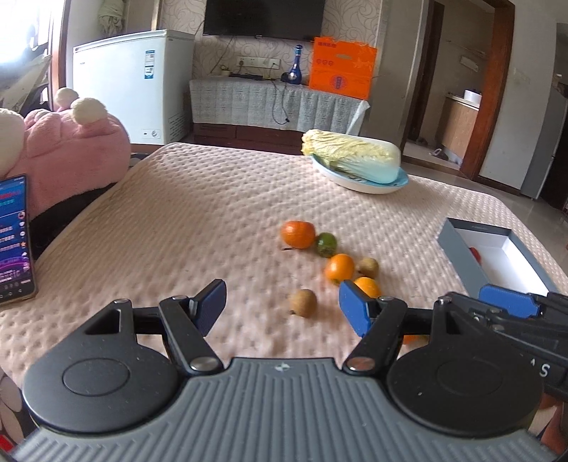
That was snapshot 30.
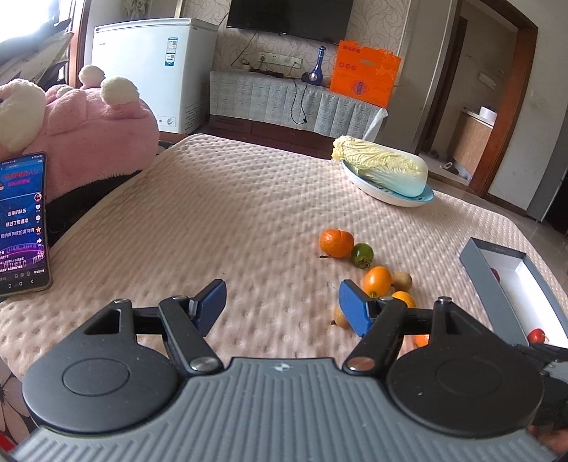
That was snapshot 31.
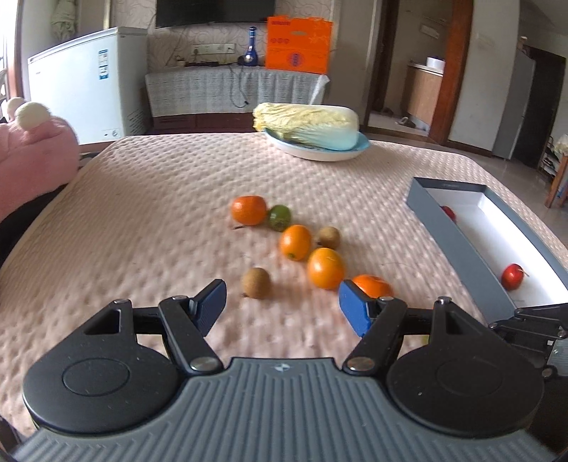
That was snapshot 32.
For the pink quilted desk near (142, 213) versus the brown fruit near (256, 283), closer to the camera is the brown fruit.
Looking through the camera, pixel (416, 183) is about 0.328 metres away.
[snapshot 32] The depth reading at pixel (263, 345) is 0.179 metres.
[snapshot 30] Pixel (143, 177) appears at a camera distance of 0.411 metres.
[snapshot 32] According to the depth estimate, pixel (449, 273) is 0.248 metres from the camera.
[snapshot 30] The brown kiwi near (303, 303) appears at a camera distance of 0.225 metres.
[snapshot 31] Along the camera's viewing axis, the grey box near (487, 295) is 0.270 metres out.
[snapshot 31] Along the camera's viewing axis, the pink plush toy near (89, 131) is 0.256 metres out.
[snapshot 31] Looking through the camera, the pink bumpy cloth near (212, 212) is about 0.327 metres away.
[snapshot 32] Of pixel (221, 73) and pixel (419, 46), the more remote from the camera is pixel (419, 46).
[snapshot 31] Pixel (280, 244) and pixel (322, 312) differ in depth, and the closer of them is pixel (322, 312).
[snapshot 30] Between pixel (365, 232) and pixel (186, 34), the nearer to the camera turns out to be pixel (365, 232).
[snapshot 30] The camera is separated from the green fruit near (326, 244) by 0.298 metres.
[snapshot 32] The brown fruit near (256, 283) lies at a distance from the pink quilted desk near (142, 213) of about 0.179 metres.
